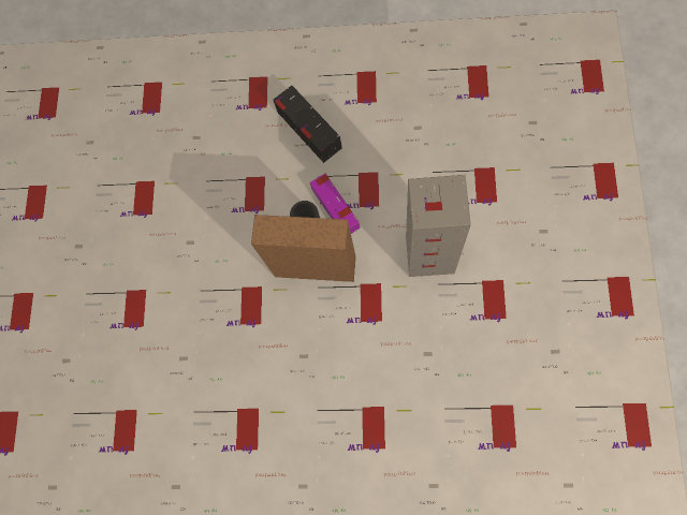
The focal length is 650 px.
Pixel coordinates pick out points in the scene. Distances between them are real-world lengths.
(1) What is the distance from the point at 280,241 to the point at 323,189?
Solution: Approximately 191 millimeters
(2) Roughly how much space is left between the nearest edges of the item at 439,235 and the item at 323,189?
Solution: Approximately 69 millimeters
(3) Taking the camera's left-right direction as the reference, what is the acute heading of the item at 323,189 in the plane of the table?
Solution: Approximately 58°
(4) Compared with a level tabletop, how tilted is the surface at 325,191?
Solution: Approximately 1°
